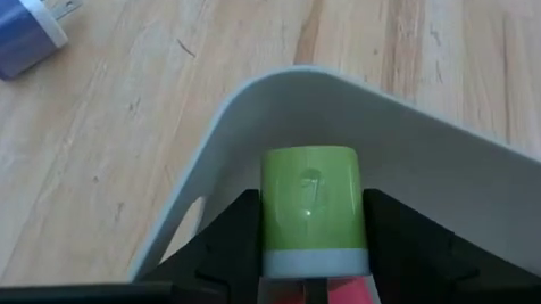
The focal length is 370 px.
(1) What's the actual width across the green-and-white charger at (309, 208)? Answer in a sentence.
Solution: The green-and-white charger at (309, 208) has a width of 0.025 m.
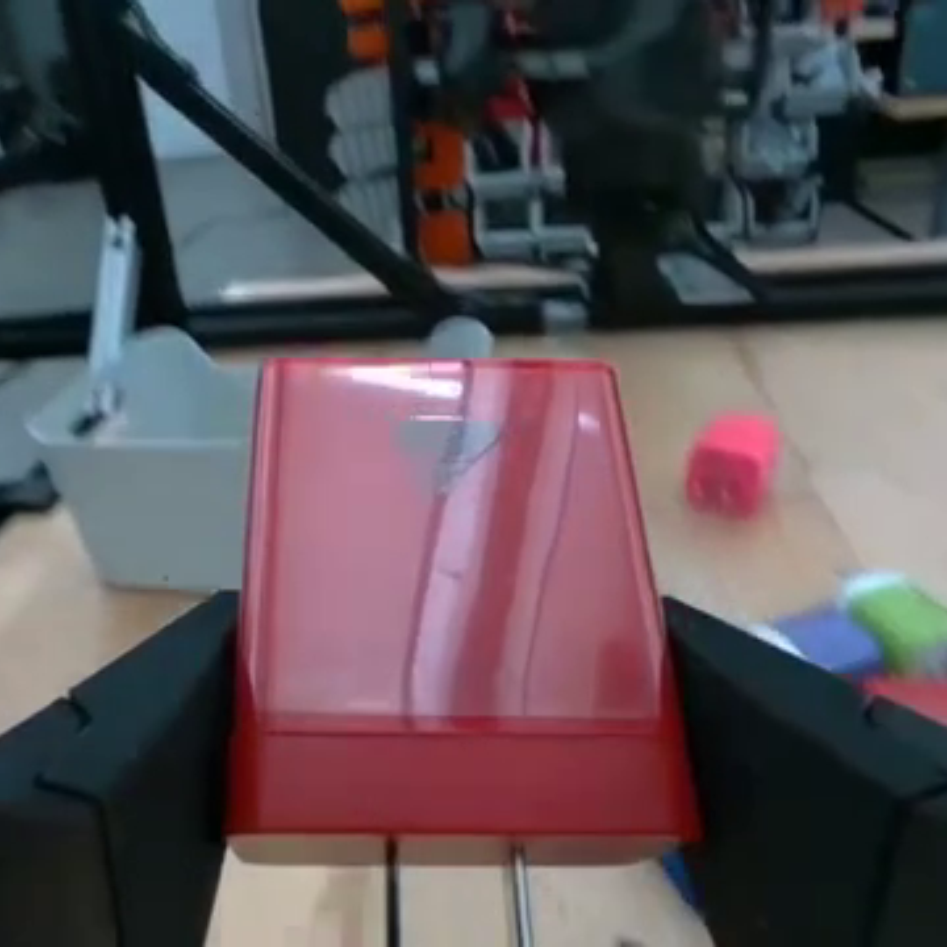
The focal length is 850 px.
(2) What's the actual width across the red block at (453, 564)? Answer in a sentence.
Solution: The red block at (453, 564) has a width of 0.045 m.
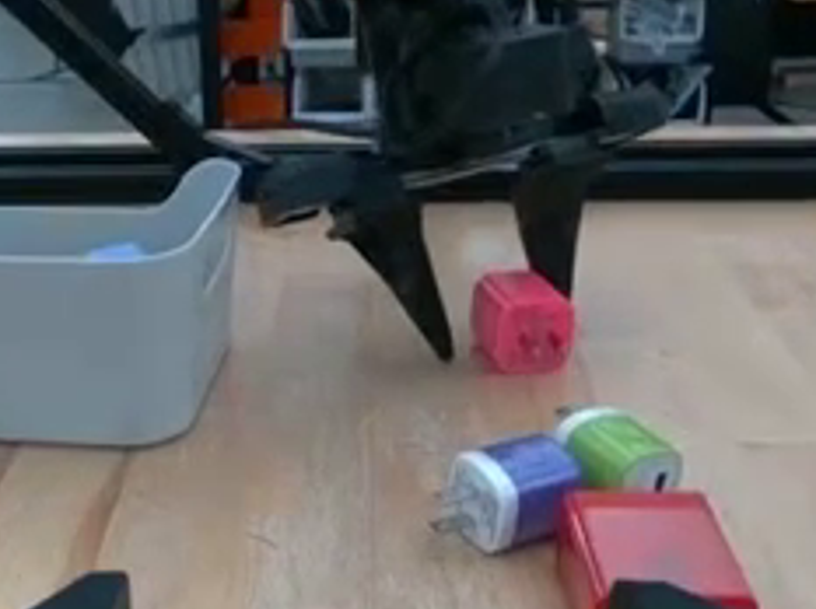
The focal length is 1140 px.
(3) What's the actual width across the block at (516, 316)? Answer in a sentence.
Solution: The block at (516, 316) has a width of 0.046 m.
